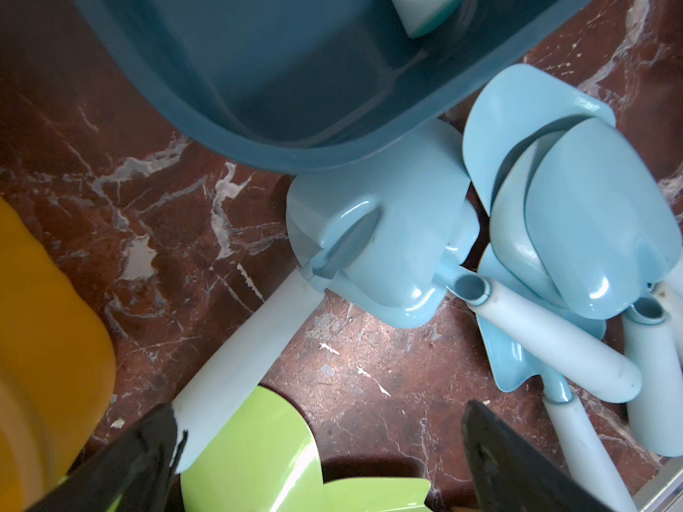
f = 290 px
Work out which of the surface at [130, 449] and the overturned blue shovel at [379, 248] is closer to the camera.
the surface at [130, 449]
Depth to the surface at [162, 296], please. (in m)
0.130 metres
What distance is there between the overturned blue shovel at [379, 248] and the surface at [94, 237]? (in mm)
126 millimetres
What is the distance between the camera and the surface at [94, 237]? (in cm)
11.9 centimetres
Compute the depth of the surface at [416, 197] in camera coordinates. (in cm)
12.8 centimetres
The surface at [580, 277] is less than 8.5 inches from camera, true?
yes
